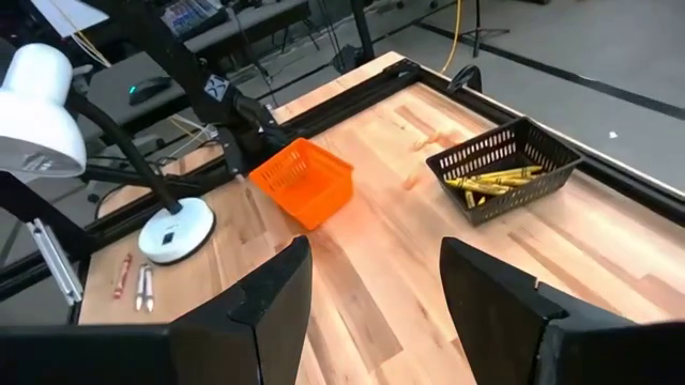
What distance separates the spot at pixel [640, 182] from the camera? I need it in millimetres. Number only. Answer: 405
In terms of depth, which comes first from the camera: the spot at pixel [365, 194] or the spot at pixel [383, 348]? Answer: spot at pixel [383, 348]
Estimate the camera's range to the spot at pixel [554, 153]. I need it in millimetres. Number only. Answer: 445
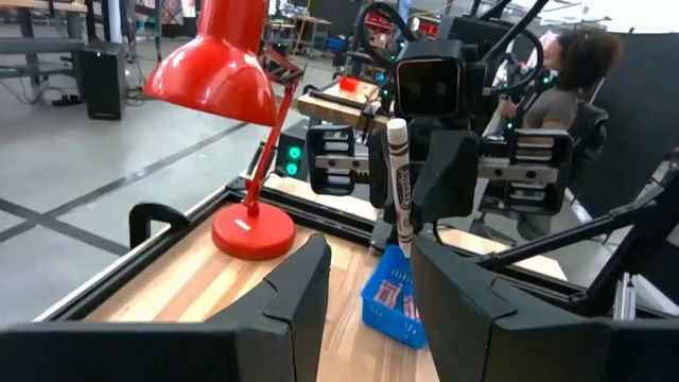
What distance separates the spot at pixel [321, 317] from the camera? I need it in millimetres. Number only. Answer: 87
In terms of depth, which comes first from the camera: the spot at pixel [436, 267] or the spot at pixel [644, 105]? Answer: spot at pixel [436, 267]
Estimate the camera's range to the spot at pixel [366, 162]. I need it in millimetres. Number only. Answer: 268
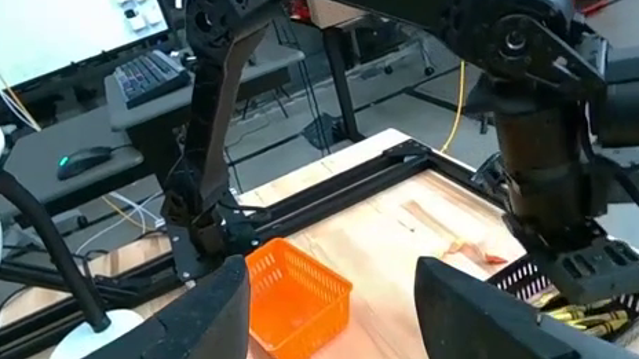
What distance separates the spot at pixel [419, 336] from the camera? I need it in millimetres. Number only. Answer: 466
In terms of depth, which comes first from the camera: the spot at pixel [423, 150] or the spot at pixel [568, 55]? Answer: spot at pixel [568, 55]
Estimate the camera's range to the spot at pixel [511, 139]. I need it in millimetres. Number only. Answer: 330
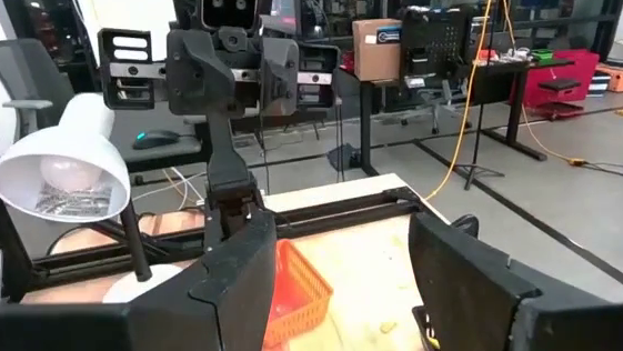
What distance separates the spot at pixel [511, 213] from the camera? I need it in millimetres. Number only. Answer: 2249
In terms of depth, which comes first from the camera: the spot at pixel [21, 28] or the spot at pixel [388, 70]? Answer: spot at pixel [388, 70]
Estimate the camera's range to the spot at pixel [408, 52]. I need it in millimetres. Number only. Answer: 2203
